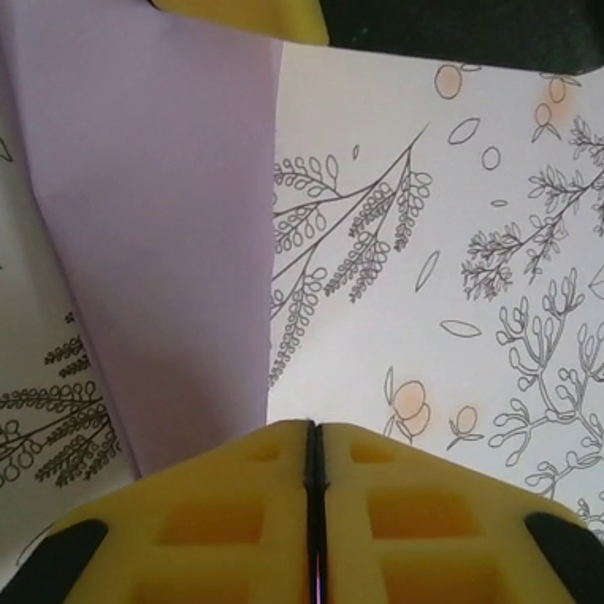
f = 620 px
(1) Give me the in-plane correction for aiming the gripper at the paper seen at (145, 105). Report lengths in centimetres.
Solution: Left: 2.9 cm, up: 4.4 cm.
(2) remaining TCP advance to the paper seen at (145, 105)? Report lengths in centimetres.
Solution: 3.3 cm.
